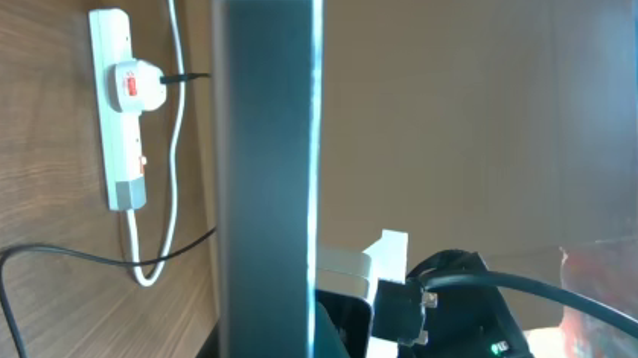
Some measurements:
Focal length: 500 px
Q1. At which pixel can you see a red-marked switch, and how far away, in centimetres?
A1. 143,160, 51.9 cm

